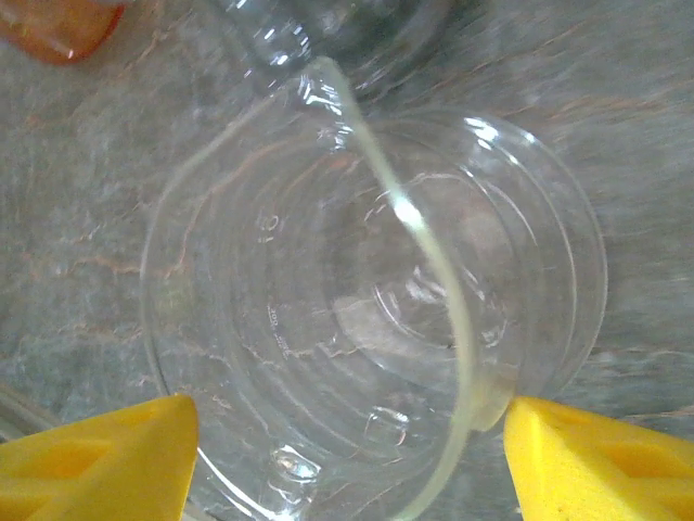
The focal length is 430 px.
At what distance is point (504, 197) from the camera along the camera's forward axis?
150 millimetres

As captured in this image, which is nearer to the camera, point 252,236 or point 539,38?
point 539,38

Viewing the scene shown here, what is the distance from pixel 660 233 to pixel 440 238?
70mm

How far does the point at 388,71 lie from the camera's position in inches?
6.64

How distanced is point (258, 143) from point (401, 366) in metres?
0.12

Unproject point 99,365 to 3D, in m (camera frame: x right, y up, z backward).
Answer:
(-0.154, -0.066, -0.256)

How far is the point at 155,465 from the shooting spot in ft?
0.24

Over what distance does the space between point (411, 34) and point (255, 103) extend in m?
0.08

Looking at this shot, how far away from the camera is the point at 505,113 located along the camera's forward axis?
0.15 meters

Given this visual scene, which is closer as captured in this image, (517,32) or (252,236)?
(517,32)

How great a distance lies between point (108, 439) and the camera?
0.07 metres

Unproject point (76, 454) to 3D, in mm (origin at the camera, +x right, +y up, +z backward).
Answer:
(-46, -33, -71)

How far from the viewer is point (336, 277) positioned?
0.18 m

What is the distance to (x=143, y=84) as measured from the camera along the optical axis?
0.23 metres

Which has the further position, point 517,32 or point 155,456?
point 517,32

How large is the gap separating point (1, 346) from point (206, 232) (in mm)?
216

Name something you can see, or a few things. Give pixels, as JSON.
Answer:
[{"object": "clear glass carafe", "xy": [369, 293]}]

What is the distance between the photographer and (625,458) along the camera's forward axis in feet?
0.23
